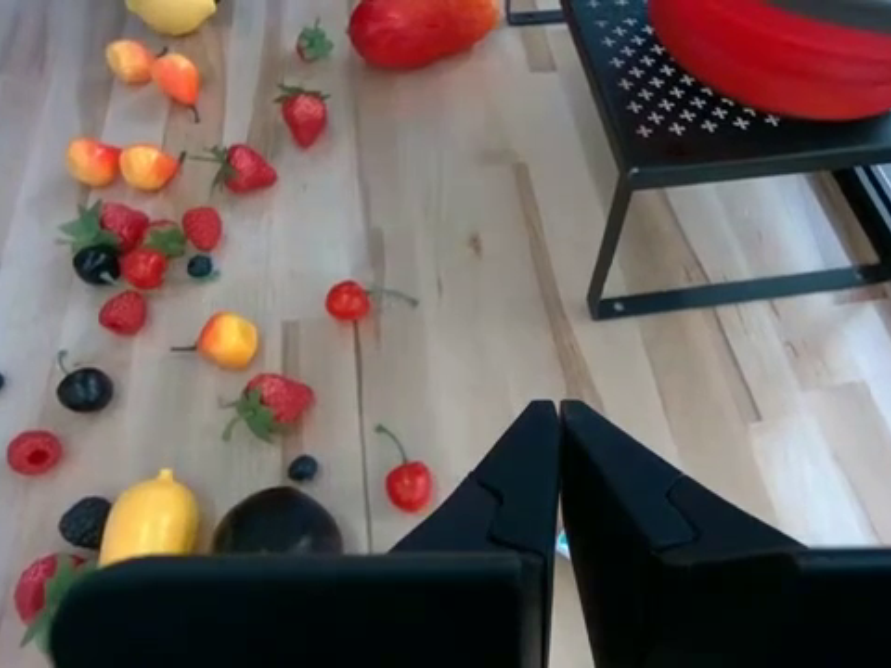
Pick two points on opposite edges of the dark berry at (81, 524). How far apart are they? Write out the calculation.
True span ≈ 2.3 cm
Endpoints: (76, 546), (89, 498)
Span in pixels = sqrt((89 - 76)^2 + (546 - 498)^2) = 50 px
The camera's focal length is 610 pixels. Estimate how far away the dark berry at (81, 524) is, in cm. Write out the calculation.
Depth = focal length * true span / span in pixels = 610 * 2.3 / 50 = 28.1 cm
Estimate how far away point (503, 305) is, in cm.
38.3
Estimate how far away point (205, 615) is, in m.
0.036
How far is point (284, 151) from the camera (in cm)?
43.8
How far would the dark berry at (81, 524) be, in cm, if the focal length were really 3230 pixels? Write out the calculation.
Depth = focal length * true span / span in pixels = 3230 * 2.3 / 50 = 148.6 cm
